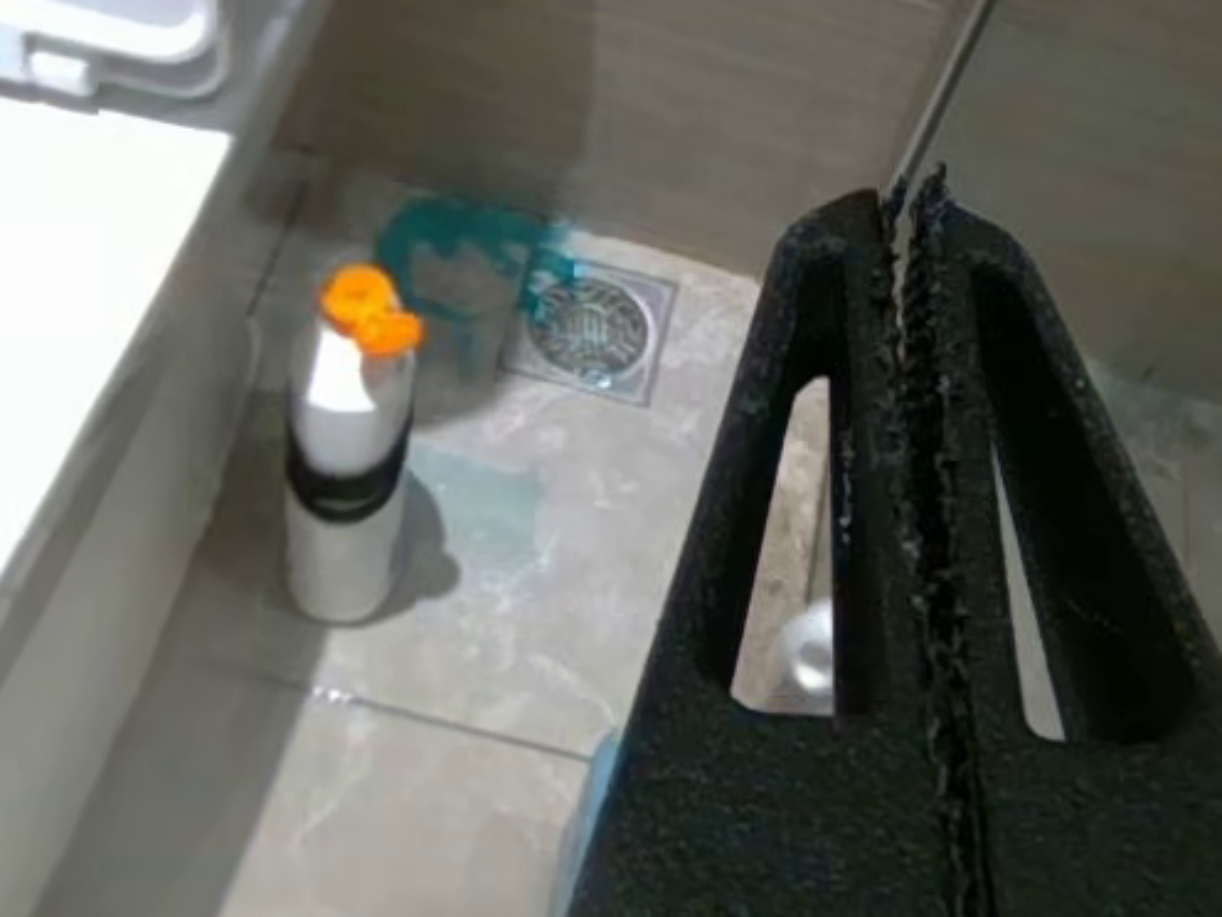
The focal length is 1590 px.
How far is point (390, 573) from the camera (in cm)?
87.9
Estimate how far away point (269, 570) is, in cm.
90.7
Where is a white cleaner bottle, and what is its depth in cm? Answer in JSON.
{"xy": [351, 380], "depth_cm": 71.6}
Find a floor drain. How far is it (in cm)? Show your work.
Position in the image: (592, 306)
Edge pixels: (524, 311), (658, 344)
Span in pixels = sqrt((658 - 524)^2 + (344 - 311)^2) = 138 px
Real span: about 9.1 cm
Depth = focal length * real span / span in pixels = 1590 * 9.1 / 138 = 104.8 cm
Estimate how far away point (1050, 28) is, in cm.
86.4
